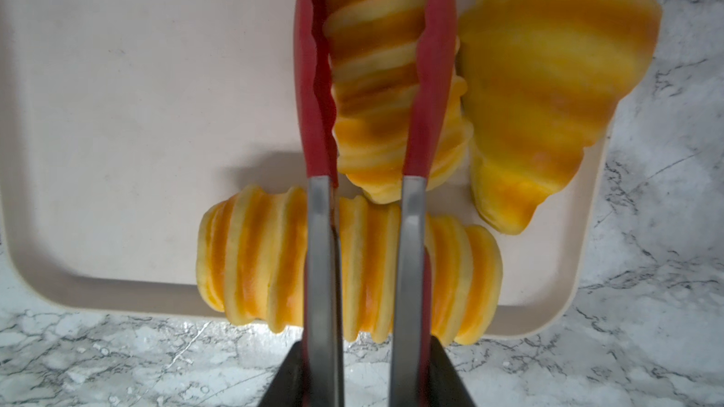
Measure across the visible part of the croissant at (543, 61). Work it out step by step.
Actual size: about 7.1 cm
Edge pixels: (467, 11), (615, 110)
Size in pixels = sqrt((615 - 467)^2 + (110 - 11)^2) = 178 px
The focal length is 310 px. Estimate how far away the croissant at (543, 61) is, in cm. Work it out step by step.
Distance from the camera = focal length * actual size / size in pixels = 310 * 7.1 / 178 = 12.4 cm
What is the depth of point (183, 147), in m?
0.165
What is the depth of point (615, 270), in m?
0.185
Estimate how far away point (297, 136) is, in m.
0.165
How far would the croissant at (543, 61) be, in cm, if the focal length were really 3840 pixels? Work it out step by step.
Distance from the camera = focal length * actual size / size in pixels = 3840 * 7.1 / 178 = 153.2 cm
